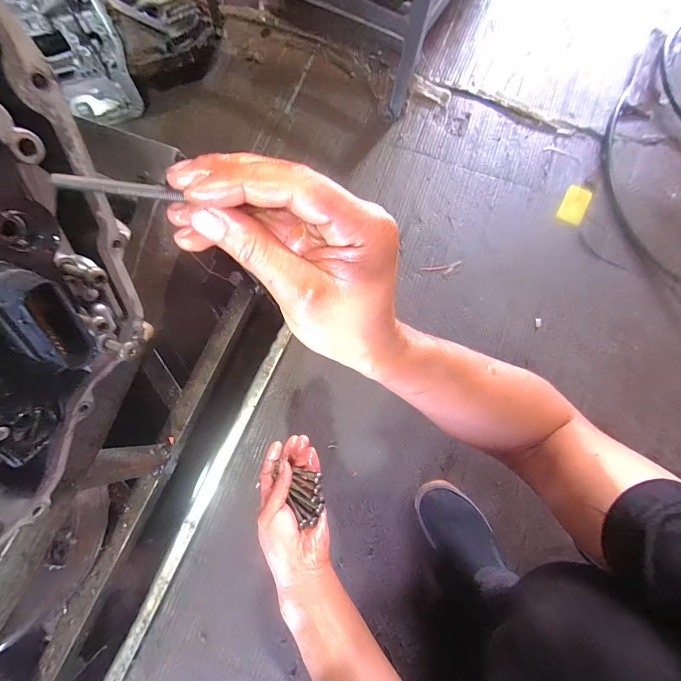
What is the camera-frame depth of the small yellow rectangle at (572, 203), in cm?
71.4
